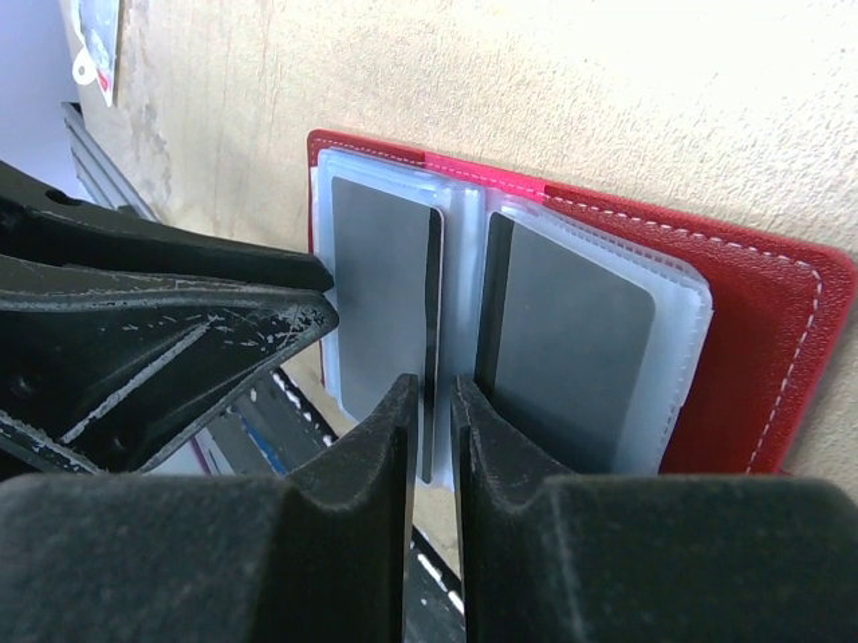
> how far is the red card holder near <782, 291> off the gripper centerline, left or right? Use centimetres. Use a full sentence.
The lateral shift required before the jaws line up with the red card holder is 5.7cm to the right.
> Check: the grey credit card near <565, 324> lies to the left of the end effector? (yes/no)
No.
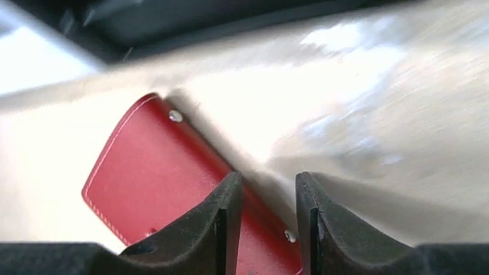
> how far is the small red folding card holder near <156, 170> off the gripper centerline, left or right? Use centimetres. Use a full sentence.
The lateral shift required before the jaws line up with the small red folding card holder is 5.1cm to the left.
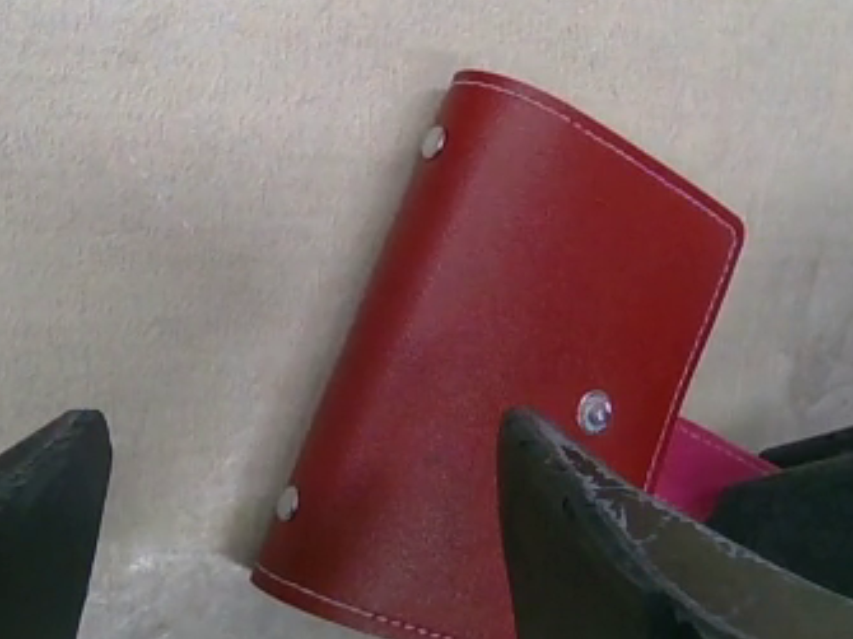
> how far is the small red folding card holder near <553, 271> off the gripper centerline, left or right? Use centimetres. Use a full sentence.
The lateral shift required before the jaws line up with the small red folding card holder near <553, 271> is 4.7cm to the right.
